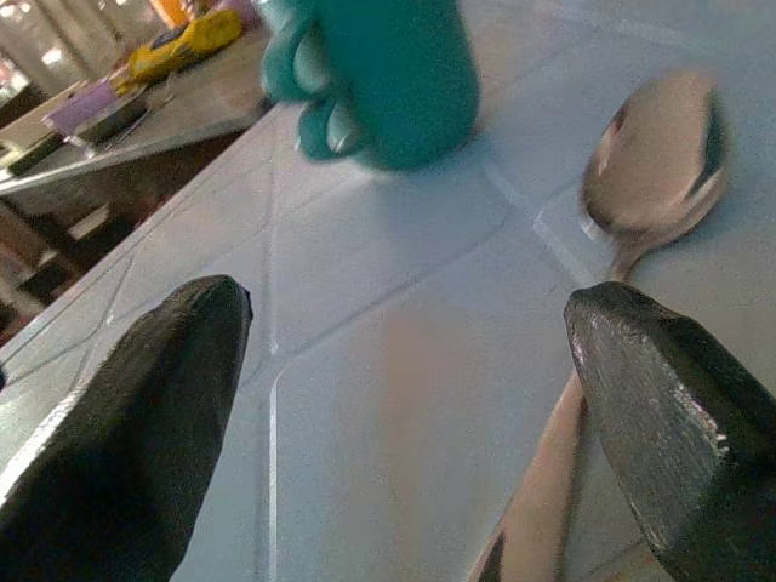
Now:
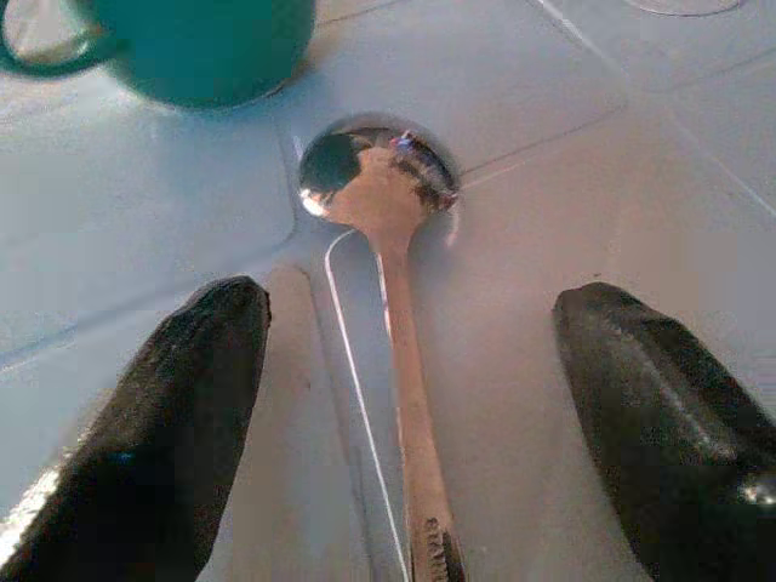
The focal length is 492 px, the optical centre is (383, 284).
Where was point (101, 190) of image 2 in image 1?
[346, 236]
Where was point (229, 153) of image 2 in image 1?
[424, 193]
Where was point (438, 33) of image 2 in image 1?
[552, 84]
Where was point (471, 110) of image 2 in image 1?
[592, 118]
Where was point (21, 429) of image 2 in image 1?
[343, 355]
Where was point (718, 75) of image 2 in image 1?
out of view
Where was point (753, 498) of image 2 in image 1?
out of view
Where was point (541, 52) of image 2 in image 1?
[638, 68]
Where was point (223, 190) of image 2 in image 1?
[427, 213]
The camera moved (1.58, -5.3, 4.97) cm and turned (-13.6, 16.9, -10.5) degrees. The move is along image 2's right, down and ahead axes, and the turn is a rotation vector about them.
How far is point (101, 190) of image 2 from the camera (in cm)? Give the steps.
Match in image 1: (346, 236)
Lens distortion: small
Corrected for the turn = (346, 236) rotated by (13.6, -16.9, 10.5) degrees = (208, 84)
Disparity in x = 208 − 101 = 107 px
Pixels from centre = 208 − 383 = -175 px
Depth = (focal length × move right − pixels from centre × move ahead) / disparity = (492 × 1.58 − (-175) × 4.97) / 107 = (777.36 − (-869.75)) / 107 = 1647.11 / 107 = 15.4 cm
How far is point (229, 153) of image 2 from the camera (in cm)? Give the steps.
Match in image 1: (424, 193)
Lens distortion: small
Corrected for the turn = (424, 193) rotated by (13.6, -16.9, 10.5) degrees = (304, 58)
Disparity in y = 58 − 153 = -95 px
Pixels from centre = 58 − 284 = -226 px
Depth = (focal length × move down − pixels from centre × move ahead) / disparity = (492 × (-5.3) − (-226) × 4.97) / (-95) = (-2607.6 − (-1123.22)) / (-95) = -1484.38 / (-95) = 15.6 cm
